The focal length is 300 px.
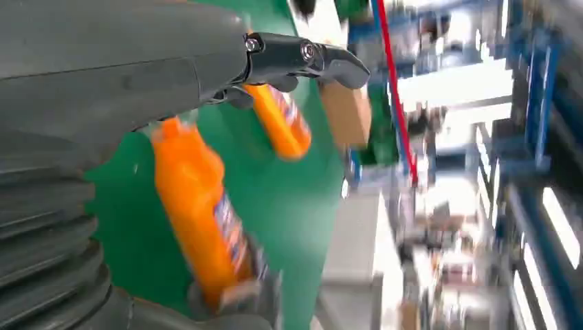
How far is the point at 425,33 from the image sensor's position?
2161 millimetres

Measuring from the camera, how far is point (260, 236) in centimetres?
53.1
